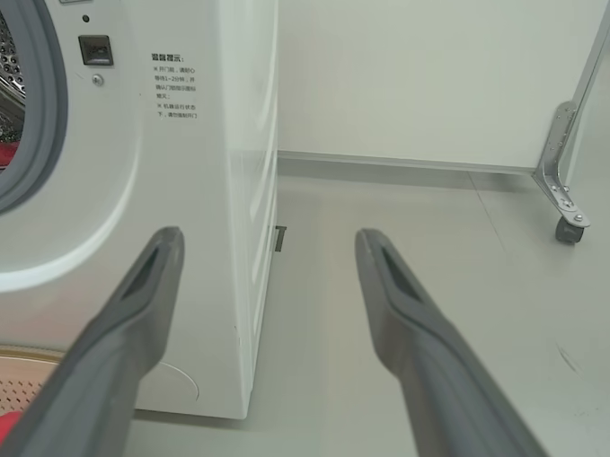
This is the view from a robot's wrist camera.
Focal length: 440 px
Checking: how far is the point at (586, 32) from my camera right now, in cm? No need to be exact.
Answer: Somewhere near 85 cm.
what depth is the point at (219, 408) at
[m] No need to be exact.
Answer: The camera is 0.53 m from the point at (219, 408).
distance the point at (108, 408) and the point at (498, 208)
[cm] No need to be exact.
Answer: About 105 cm, straight-line.
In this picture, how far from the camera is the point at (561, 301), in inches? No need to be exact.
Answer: Roughly 31 in from the viewpoint.
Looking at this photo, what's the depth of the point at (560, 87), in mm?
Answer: About 919 mm.
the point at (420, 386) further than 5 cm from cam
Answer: yes
